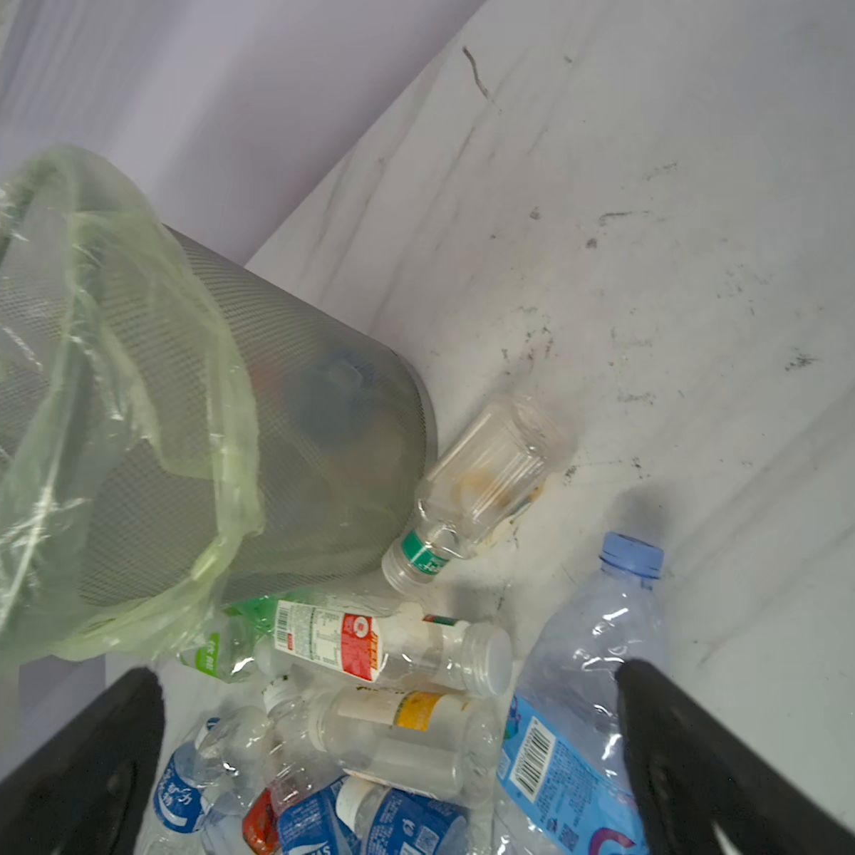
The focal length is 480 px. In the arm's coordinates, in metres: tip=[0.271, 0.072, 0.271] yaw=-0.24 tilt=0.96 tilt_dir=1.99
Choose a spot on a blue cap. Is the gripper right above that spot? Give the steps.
Blue cap: at (626, 553)
Where the gripper would land: (669, 585)
Error right in the image ≈ -0.011 m
Error up in the image ≈ 0.018 m
Image right, in the arm's axes = (cos(yaw), sin(yaw)) = (cos(-0.24), sin(-0.24)) = (0.971, -0.238)
Image up, in the arm's axes = (-sin(yaw), cos(yaw)) = (0.238, 0.971)
Move = error right × image right + error up × image up = -0.011 × (0.971, -0.238) + 0.018 × (0.238, 0.971) = (-0.006, 0.020) m
Goal = tip + move = (0.271, 0.072) + (-0.006, 0.020) = (0.265, 0.092) m
Length of the move = √((-0.006)² + 0.020²) = 0.021 m
Lined up (within 0.02 m)? 0.021 ≥ 0.02, so no
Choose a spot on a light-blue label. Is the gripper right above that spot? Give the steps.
Light-blue label: at (573, 803)
Where the gripper would land: (669, 585)
Error right in the image ≈ -0.049 m
Error up in the image ≈ -0.104 m
Image right, in the arm's axes = (cos(yaw), sin(yaw)) = (cos(-0.24), sin(-0.24)) = (0.971, -0.238)
Image up, in the arm's axes = (-sin(yaw), cos(yaw)) = (0.238, 0.971)
Move = error right × image right + error up × image up = -0.049 × (0.971, -0.238) + (-0.104) × (0.238, 0.971) = (-0.072, -0.089) m
Goal = tip + move = (0.271, 0.072) + (-0.072, -0.089) = (0.199, -0.017) m
Length of the move = √((-0.072)² + (-0.089)²) = 0.114 m
Lined up (within 0.02 m)? 0.114 ≥ 0.02, so no
